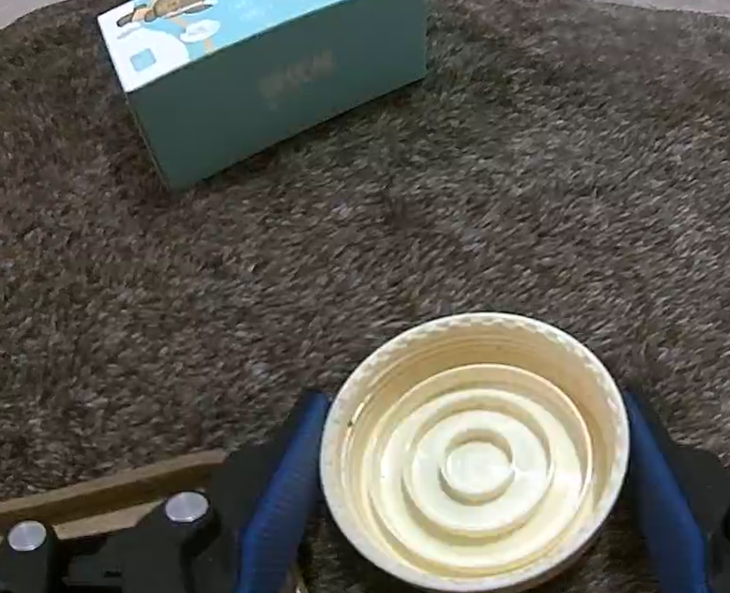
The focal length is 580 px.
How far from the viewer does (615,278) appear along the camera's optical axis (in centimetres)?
14.8

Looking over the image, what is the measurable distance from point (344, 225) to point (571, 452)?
0.095 metres

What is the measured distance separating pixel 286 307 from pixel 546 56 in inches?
5.77

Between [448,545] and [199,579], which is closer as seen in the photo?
[199,579]

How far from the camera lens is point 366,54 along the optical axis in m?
0.190

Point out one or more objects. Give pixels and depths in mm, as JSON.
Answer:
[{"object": "cream ridged lid", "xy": [475, 454], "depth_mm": 113}]

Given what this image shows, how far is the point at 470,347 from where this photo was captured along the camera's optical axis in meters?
0.123

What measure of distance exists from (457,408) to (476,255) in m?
0.053

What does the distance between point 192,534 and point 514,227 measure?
0.405 feet

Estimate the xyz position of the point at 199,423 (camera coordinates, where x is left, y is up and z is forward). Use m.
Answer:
(0.041, -0.031, 0.136)

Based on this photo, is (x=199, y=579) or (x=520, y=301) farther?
(x=520, y=301)

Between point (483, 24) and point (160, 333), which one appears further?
point (483, 24)

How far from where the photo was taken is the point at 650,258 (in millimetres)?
150

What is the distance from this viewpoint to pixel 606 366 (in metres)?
0.132

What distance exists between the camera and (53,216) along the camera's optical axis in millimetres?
190

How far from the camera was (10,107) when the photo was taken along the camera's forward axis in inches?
9.53

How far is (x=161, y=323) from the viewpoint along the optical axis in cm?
15.6

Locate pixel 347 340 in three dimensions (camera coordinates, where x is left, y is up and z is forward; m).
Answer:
(0.004, -0.011, 0.147)
